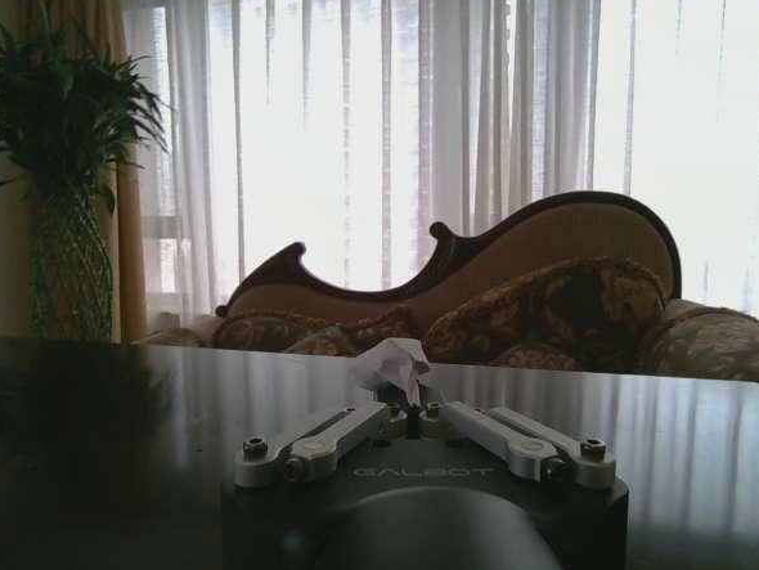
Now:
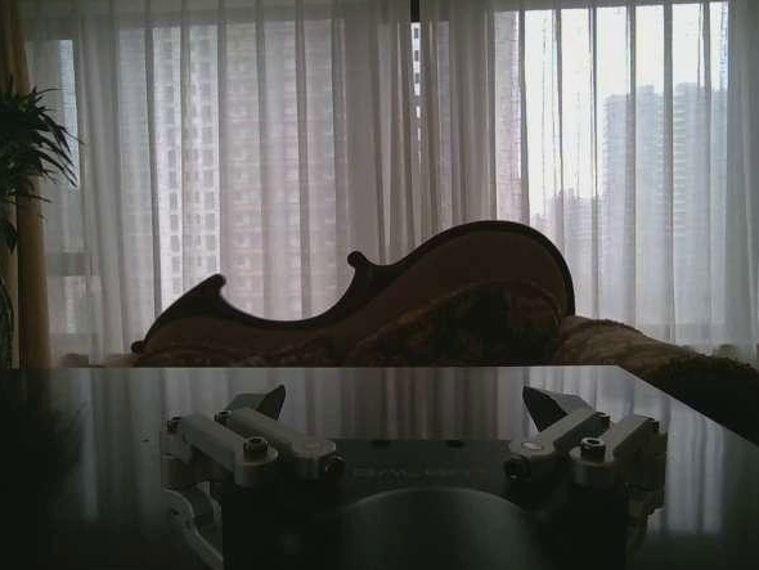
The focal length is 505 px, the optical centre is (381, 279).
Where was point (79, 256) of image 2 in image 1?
[171, 220]
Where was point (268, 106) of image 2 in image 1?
[352, 68]
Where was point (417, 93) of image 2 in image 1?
[509, 50]
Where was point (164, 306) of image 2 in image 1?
[246, 272]
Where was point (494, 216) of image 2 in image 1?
[591, 186]
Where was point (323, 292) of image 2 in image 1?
[404, 262]
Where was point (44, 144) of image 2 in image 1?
[138, 112]
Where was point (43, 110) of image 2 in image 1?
[137, 77]
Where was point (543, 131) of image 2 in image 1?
[654, 90]
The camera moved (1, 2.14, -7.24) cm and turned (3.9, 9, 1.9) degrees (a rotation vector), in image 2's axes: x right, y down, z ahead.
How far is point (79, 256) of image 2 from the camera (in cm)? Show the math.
Same point in image 1: (171, 220)
Lens distortion: small
Without the rotation = (171, 220) rotated by (-3.9, -9, -1.9) degrees = (71, 260)
Disparity in x = 71 - 79 = -8 px, too small to triangulate
Depth by eye ≈ 255.5 cm
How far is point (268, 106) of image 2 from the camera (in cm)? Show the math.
Same point in image 1: (352, 68)
Lens distortion: small
Without the rotation = (352, 68) rotated by (-3.9, -9, -1.9) degrees = (266, 106)
Disparity in x = 266 - 268 = -2 px, too small to triangulate
Depth by eye ≈ 246.2 cm
